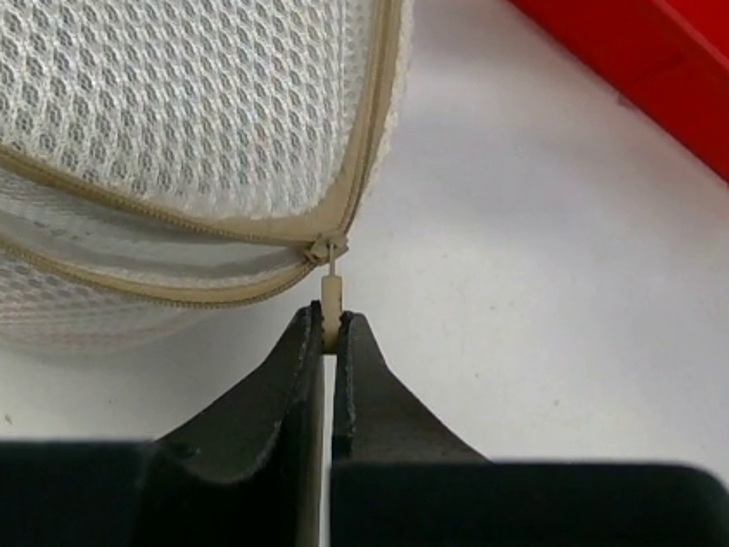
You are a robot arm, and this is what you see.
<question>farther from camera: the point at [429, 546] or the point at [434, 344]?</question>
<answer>The point at [434, 344] is the farther one.</answer>
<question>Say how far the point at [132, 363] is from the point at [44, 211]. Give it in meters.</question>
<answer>The distance is about 0.160 meters.</answer>
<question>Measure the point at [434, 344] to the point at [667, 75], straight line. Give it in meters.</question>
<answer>Looks like 0.279 meters.</answer>
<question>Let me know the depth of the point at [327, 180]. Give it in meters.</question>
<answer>The depth is 0.154 meters.</answer>
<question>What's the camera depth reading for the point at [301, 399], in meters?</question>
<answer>Roughly 0.095 meters.</answer>
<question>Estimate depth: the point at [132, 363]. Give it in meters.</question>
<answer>It's 0.275 meters away.</answer>
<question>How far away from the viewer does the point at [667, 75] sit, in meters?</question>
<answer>Roughly 0.476 meters.</answer>
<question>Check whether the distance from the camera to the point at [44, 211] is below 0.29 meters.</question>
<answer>Yes</answer>
